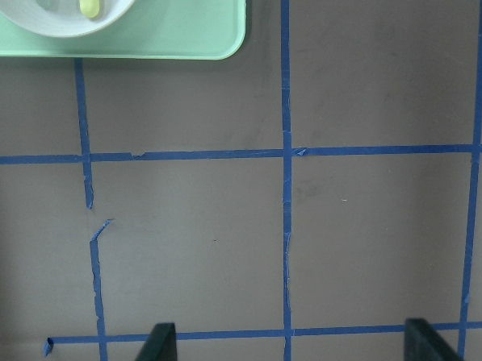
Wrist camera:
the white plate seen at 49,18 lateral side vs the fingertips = Left.
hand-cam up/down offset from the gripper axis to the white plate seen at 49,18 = 23.0 cm up.
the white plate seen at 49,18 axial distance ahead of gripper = 28.5 cm.
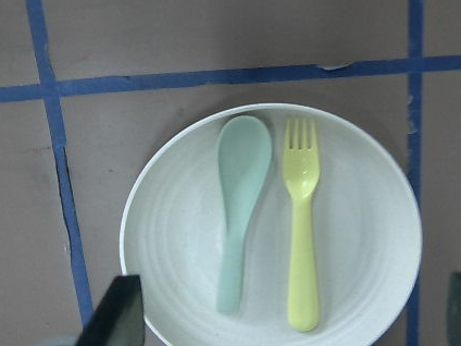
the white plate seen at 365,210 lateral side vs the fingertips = Right.
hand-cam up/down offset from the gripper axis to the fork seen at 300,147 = 1.0 cm up.
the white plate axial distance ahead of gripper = 20.1 cm.
